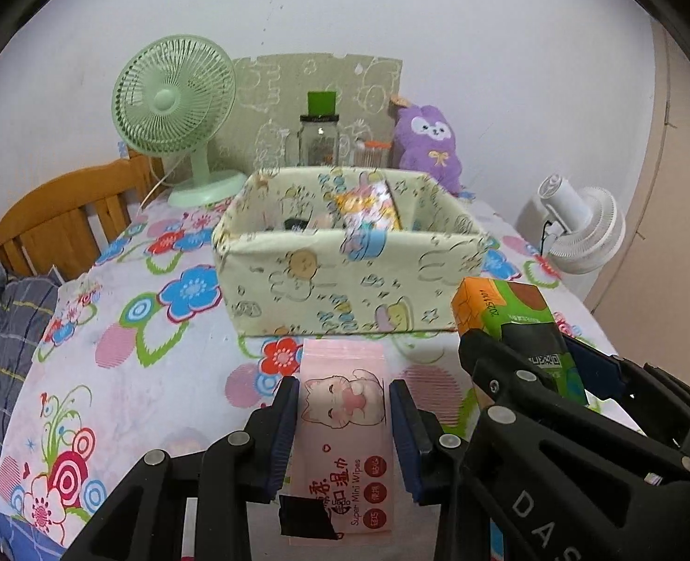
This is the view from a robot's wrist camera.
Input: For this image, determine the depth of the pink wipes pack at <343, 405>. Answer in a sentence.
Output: The depth is 0.109 meters.
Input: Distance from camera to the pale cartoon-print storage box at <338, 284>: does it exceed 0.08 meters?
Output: yes
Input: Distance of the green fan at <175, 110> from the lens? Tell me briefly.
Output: 0.325 meters or so.
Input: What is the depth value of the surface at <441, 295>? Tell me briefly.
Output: Roughly 0.217 meters from the viewpoint.
